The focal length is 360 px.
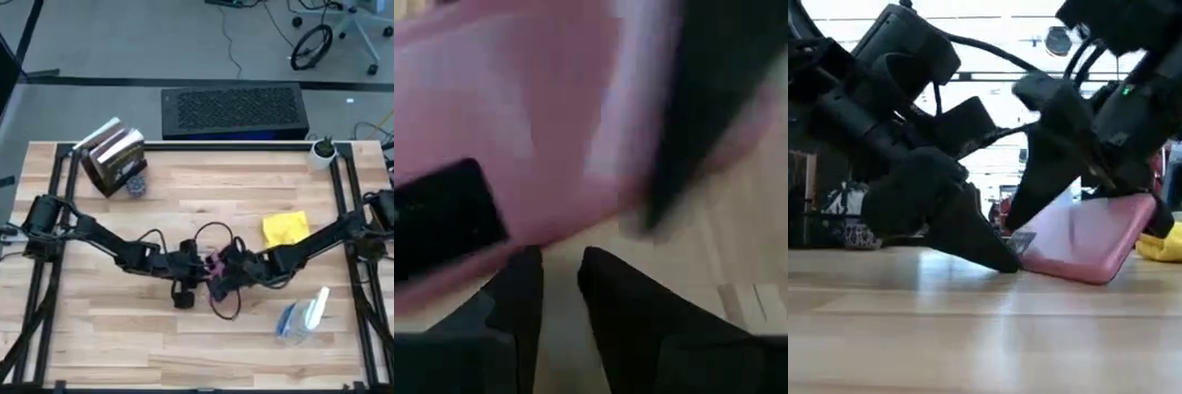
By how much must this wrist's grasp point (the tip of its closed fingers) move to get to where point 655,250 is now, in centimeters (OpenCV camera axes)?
(2.8, -0.3, 0.8)

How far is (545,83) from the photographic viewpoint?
0.322ft

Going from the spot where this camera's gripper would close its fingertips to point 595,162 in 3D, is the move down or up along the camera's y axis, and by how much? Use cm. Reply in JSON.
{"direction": "up", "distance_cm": 3.1}

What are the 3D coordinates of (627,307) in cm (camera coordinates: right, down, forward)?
(0.7, 2.2, 7.2)

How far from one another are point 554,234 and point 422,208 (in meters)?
0.04

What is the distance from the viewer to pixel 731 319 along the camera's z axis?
109mm

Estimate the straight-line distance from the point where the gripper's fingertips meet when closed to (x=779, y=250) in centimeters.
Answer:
6.8

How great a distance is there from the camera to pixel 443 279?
9.8 cm

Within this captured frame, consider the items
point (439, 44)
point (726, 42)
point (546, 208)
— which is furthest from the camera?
point (546, 208)

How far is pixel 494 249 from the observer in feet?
0.34

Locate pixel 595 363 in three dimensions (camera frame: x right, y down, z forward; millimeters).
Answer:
(1, 46, 98)

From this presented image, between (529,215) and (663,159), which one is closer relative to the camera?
(663,159)

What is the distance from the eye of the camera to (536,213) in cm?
10.8

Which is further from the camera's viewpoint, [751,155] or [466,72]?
[751,155]

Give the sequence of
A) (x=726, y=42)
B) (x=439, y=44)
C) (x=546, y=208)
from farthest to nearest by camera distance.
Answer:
(x=546, y=208), (x=439, y=44), (x=726, y=42)

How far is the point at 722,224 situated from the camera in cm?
12.5

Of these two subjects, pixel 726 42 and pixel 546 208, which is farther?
pixel 546 208

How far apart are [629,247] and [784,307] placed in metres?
0.05

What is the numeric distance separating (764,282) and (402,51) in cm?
12.0

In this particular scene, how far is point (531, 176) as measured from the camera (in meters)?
0.10

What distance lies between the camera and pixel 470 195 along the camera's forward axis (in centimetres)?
9.5

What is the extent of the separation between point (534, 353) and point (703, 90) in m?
0.06

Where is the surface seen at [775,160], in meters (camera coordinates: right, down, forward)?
(0.066, -0.013, 0.141)

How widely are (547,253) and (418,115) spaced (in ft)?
0.19

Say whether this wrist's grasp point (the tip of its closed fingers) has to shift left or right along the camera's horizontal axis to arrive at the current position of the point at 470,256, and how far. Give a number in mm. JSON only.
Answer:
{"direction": "left", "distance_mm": 28}

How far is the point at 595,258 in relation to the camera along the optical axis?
0.10m

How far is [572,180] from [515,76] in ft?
0.12
